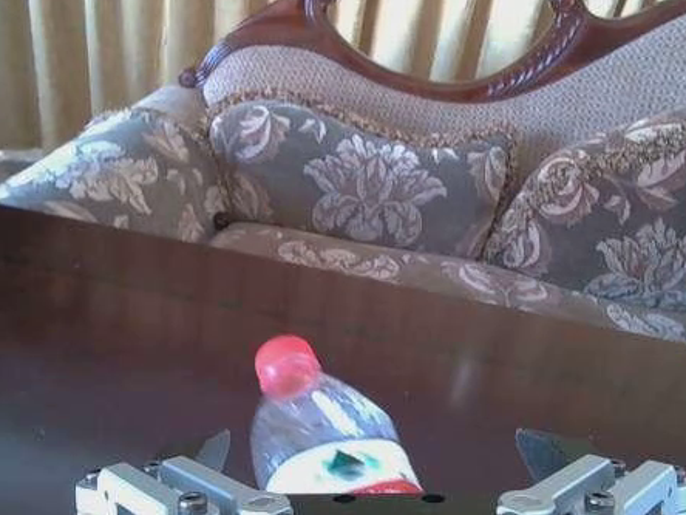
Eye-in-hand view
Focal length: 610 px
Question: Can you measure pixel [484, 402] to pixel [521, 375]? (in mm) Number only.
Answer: 45

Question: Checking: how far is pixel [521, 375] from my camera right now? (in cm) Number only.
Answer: 39.9

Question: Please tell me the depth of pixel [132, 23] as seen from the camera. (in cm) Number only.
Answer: 213.2

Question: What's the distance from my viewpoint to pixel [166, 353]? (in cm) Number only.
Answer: 36.9

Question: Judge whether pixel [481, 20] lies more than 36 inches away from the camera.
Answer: Yes

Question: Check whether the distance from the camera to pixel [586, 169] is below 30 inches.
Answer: No

